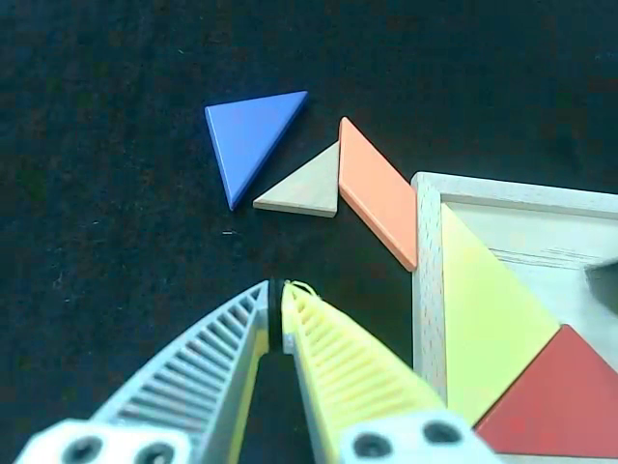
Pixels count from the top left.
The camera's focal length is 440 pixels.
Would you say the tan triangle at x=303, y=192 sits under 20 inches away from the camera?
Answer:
Yes.
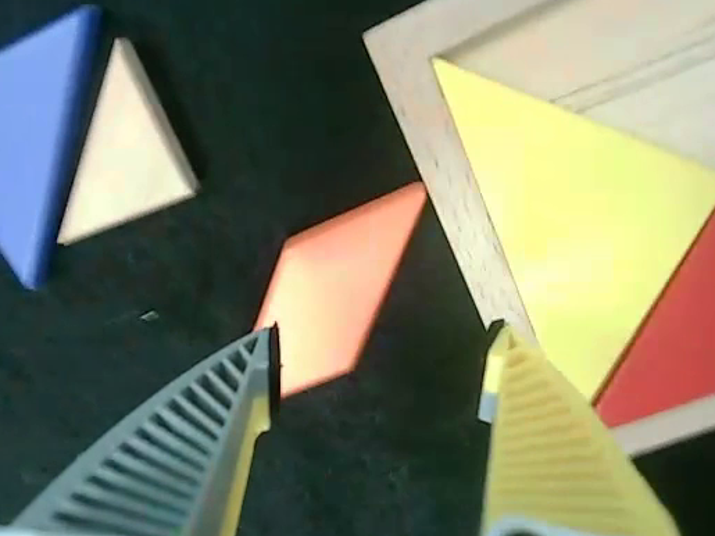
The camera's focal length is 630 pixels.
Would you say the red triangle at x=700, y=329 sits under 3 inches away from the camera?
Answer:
No.
